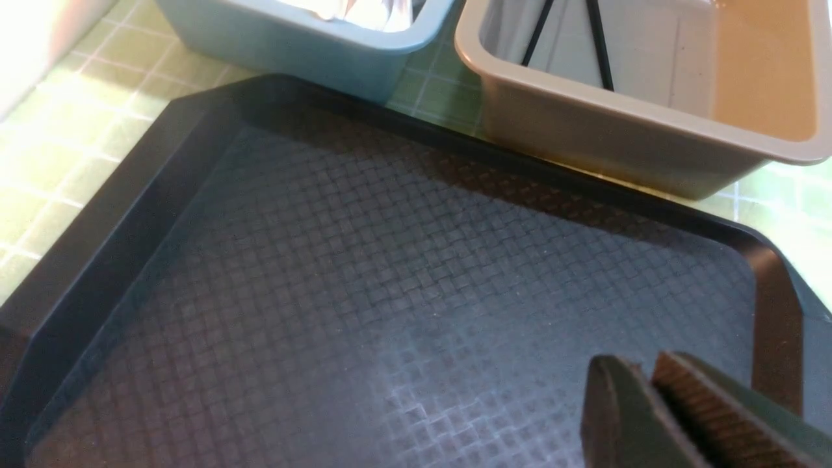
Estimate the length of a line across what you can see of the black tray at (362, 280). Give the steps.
Actual span: about 43.8 cm
Edge pixels: (33, 271), (793, 271)
Apparent span = 793 - 33 = 760 px
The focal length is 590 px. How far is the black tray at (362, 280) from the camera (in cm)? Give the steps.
Depth = focal length * actual span / apparent span = 590 * 43.8 / 760 = 34.0 cm
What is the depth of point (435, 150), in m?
0.420
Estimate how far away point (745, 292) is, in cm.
38.3
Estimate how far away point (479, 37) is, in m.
0.356
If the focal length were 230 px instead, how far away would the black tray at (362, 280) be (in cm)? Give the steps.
Depth = focal length * actual span / apparent span = 230 * 43.8 / 760 = 13.3 cm
